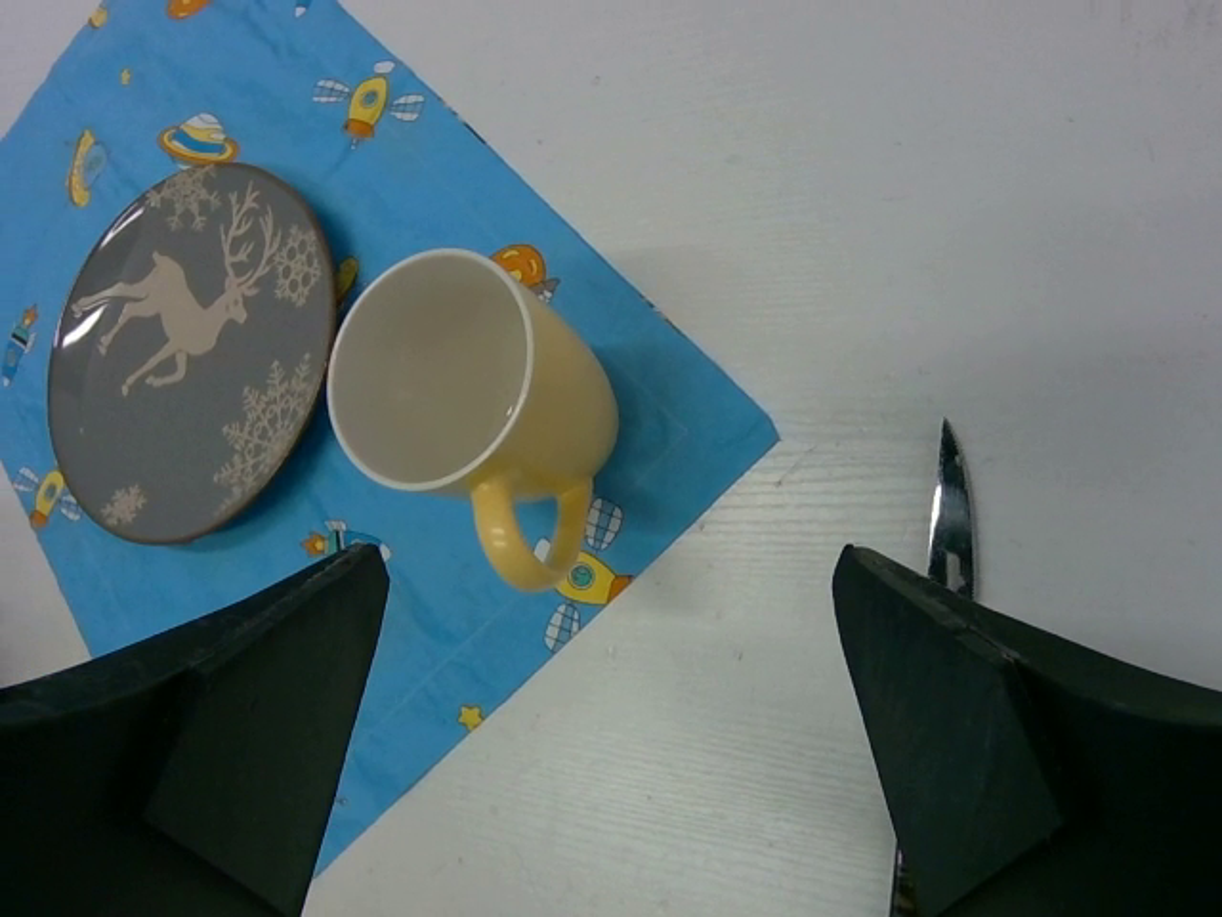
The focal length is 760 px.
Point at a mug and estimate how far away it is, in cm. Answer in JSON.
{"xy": [464, 392], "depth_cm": 29.0}
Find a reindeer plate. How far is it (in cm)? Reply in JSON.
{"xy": [197, 325], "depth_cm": 42.1}
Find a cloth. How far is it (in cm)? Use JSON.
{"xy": [142, 100], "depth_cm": 47.7}
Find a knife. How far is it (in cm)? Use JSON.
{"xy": [951, 535], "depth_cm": 26.5}
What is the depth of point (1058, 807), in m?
0.07
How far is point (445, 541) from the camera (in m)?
0.34
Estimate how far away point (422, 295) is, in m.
0.26
